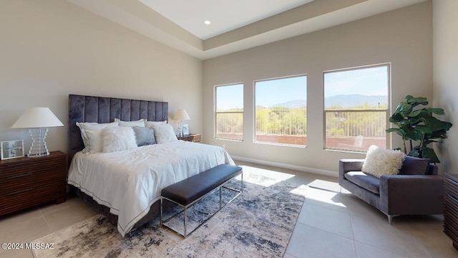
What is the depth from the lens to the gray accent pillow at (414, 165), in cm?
229.1
